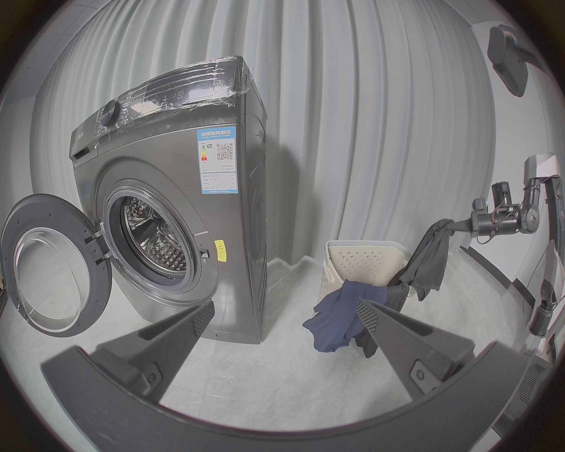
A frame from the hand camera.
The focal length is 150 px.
<question>Depth estimate for the steel drum at column 150, row 235, please.</question>
<answer>55.0 centimetres</answer>
<question>How far away does the blue-and-white label at column 218, row 158 sit from the point where this was shot?</question>
<answer>22.7 centimetres</answer>
<question>Is it the case that point column 374, row 321 lies farther from the camera than the small yellow sticker at column 220, row 249? Return a boolean.</question>
<answer>False</answer>
